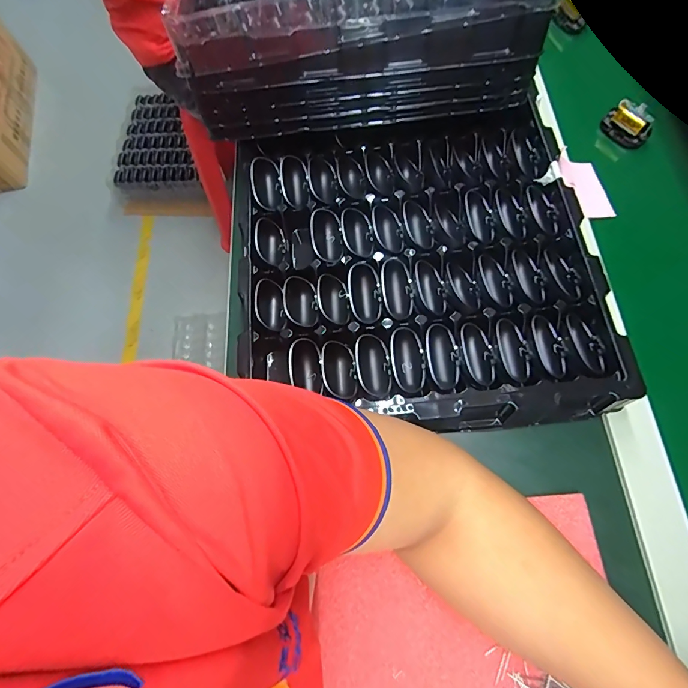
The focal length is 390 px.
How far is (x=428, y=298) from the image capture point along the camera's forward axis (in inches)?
14.94

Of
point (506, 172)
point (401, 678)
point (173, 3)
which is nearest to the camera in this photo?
point (401, 678)

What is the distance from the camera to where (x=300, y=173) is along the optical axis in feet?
1.436

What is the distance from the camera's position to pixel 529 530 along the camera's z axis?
253mm

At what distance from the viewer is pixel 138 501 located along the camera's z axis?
0.110m

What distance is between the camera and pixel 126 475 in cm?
10.9

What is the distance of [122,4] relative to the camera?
0.741 m

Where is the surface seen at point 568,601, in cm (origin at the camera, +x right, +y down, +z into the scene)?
(14.2, 16.4, 24.5)

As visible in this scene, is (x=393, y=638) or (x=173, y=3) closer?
(x=393, y=638)

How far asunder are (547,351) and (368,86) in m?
0.305

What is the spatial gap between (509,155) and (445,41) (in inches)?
5.39

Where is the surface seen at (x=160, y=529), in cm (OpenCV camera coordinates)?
(-5.3, 5.4, 11.2)

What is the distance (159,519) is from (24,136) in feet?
6.639

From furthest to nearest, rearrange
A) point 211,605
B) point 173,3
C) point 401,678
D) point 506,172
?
point 506,172 → point 173,3 → point 401,678 → point 211,605

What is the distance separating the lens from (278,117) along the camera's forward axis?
1.301 ft

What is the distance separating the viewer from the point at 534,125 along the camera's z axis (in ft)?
1.376

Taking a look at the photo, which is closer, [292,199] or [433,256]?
[433,256]

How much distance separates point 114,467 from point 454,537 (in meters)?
0.223

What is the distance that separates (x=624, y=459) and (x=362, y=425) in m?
0.259

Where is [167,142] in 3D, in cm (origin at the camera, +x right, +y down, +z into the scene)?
(-62.7, -71.4, 137.1)

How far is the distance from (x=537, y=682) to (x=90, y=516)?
1.090 feet

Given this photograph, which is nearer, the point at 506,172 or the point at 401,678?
the point at 401,678

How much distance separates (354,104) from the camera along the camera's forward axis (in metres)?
0.393
